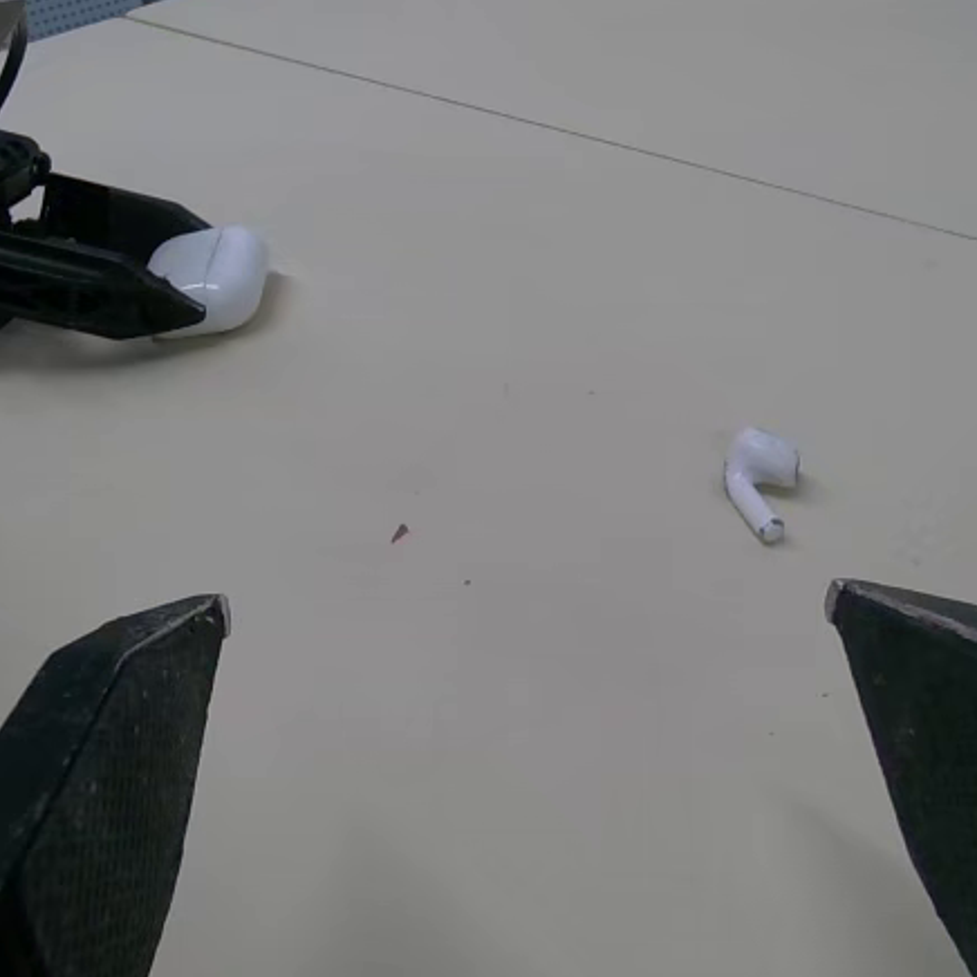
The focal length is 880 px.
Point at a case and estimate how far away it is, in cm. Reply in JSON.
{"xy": [216, 272], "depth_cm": 29.8}
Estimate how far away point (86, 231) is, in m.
0.323
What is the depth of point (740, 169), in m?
0.357
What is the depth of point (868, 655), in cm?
9.6
